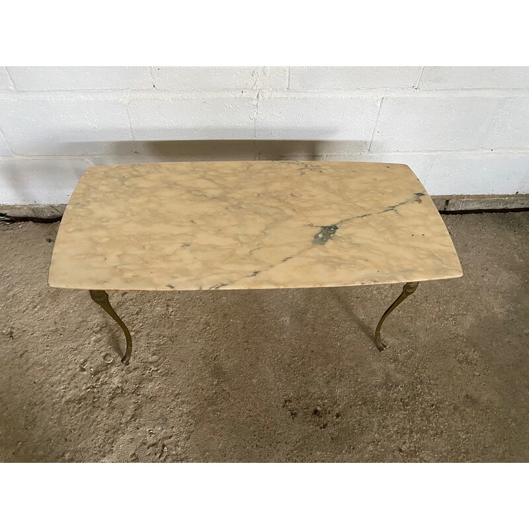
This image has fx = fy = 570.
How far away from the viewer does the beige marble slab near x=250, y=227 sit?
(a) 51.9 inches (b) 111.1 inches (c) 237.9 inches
a
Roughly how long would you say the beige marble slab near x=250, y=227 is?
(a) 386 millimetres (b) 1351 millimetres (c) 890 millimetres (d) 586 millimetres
c
